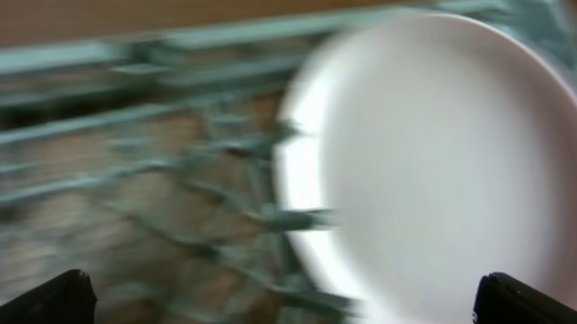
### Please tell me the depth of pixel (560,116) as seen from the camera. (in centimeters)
Maybe 28.2 centimeters.

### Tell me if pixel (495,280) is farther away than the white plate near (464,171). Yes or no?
No

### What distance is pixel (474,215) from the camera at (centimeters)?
About 30.0 centimeters.

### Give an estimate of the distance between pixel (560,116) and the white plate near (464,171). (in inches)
It comes to 2.9 inches.

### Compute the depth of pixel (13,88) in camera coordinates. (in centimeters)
Somewhere near 20.2 centimeters.

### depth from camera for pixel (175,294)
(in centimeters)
About 27.4 centimeters.

